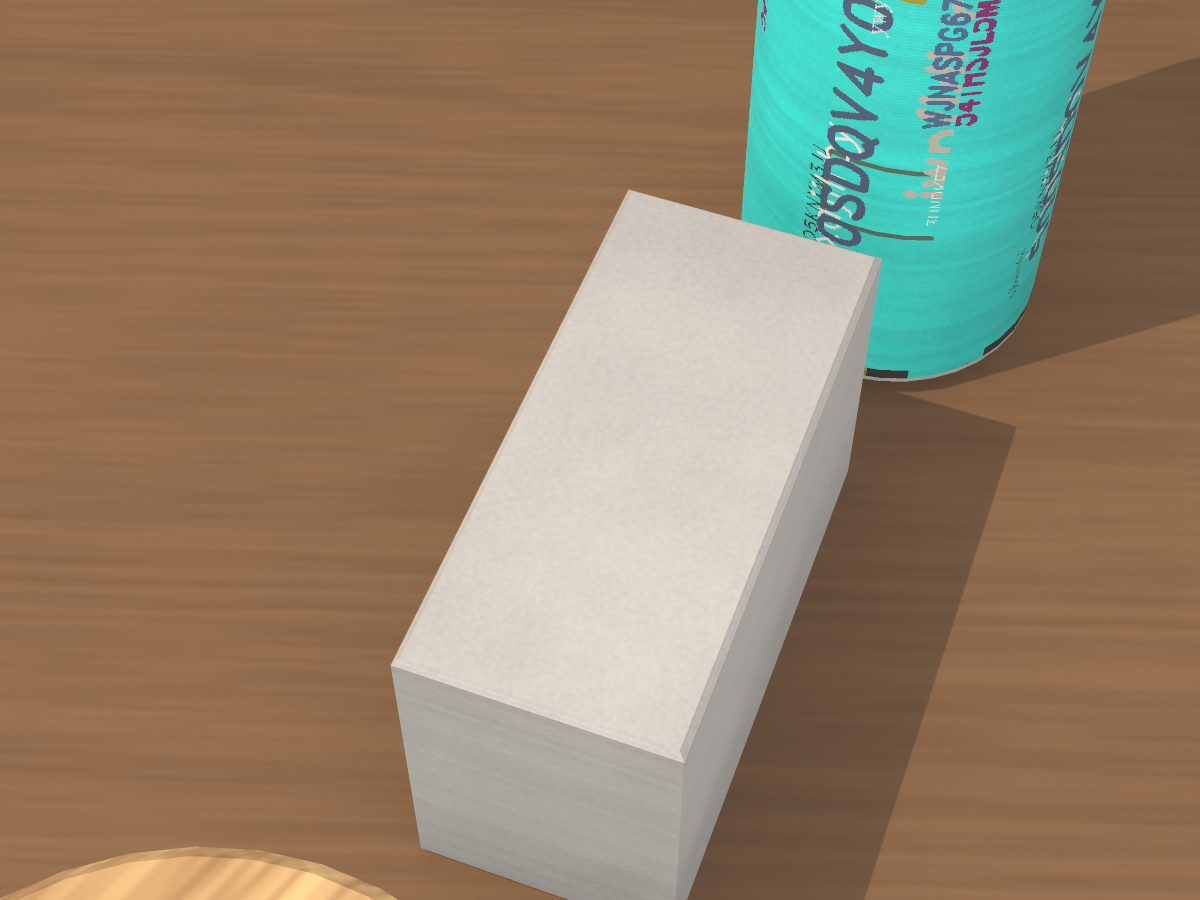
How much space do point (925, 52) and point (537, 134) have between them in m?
0.119

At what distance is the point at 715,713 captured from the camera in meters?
0.279

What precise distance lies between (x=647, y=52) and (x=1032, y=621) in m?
0.146

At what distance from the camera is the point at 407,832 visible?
0.318 metres

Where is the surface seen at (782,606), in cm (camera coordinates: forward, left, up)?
(31.9, -2.8, -2.4)

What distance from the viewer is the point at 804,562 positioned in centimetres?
33.2

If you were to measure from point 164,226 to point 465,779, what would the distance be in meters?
0.148

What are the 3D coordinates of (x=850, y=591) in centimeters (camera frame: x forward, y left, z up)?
(34.3, -4.1, -2.3)

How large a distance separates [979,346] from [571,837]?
122 mm

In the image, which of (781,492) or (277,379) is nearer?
(781,492)

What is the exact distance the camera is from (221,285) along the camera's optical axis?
1.255 feet

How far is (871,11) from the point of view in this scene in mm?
299

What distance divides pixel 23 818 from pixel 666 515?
0.114m

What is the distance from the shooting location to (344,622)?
0.340 meters

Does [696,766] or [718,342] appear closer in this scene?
[696,766]

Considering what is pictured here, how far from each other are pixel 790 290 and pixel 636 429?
3.4cm

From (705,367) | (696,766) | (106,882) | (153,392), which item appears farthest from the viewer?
(153,392)

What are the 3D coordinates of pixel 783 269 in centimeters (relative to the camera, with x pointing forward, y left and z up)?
(31.0, -2.7, 2.7)

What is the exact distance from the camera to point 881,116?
0.314 metres

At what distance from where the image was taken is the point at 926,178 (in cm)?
32.3

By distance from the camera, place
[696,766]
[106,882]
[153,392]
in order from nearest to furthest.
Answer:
[106,882] < [696,766] < [153,392]

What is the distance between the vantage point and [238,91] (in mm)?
412

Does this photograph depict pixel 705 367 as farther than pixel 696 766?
Yes
